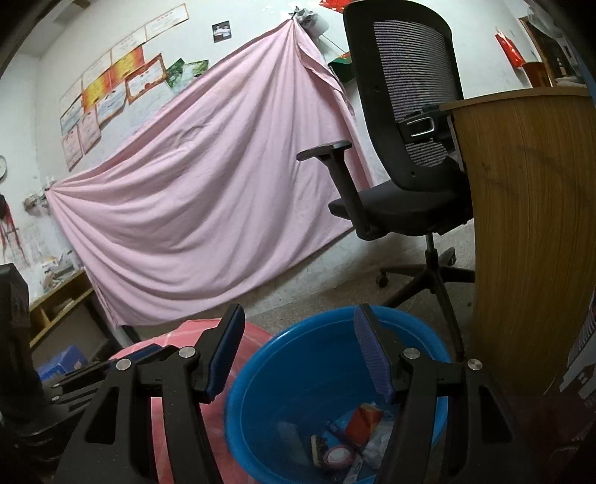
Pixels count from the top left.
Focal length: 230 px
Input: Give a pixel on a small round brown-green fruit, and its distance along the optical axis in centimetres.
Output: no small round brown-green fruit in view
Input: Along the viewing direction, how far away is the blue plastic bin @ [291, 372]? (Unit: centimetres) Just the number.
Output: 31.4
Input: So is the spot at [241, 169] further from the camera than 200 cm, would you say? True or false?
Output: false
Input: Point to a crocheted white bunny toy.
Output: no crocheted white bunny toy in view
